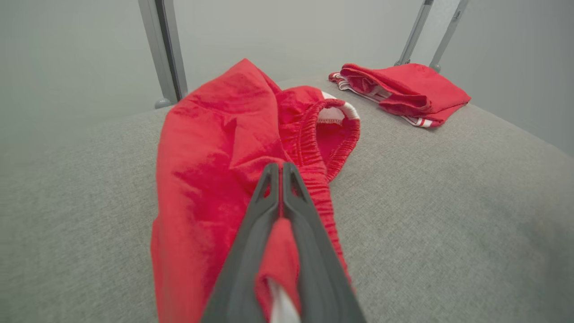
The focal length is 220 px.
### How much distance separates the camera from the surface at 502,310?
The surface at 502,310 sits about 14.1 centimeters away.

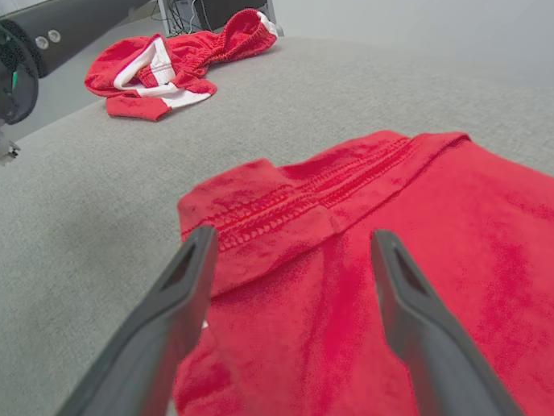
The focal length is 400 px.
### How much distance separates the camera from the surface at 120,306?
The surface at 120,306 sits about 21.5 centimeters away.

